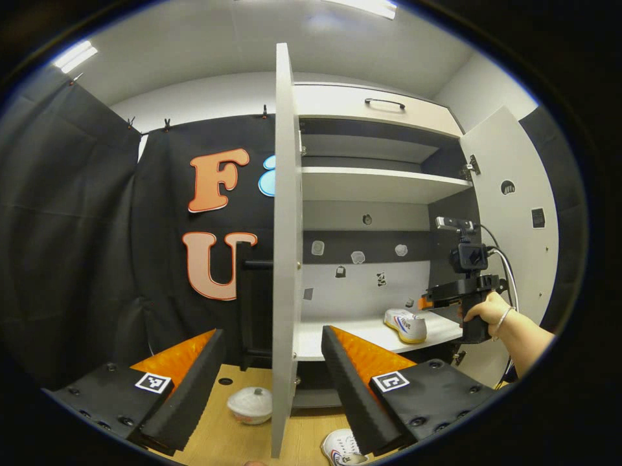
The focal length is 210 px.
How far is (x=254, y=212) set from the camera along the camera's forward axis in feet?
2.483

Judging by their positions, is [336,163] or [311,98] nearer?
[311,98]

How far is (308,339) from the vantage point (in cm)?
46.2

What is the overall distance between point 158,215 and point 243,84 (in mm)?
1100

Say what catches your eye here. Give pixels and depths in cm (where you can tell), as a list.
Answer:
- wooden floor [234,441]
- shoe cabinet [376,184]: 49.3 cm

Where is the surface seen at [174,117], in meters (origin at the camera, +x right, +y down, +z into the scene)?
(-0.828, -0.871, 0.919)

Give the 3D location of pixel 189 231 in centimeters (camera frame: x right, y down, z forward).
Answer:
(-48.7, -0.9, 73.2)

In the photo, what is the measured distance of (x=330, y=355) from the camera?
114 mm

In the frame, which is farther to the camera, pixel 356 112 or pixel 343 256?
pixel 343 256

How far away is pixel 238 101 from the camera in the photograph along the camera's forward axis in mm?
972

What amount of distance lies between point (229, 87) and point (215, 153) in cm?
72.3

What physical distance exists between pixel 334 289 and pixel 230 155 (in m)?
0.734

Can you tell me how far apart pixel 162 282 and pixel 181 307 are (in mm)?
149

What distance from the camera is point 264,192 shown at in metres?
0.766

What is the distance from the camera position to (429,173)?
0.632 m

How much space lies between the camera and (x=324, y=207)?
639 millimetres

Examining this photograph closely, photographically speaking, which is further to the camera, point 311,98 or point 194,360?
point 311,98

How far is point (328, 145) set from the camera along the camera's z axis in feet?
1.900
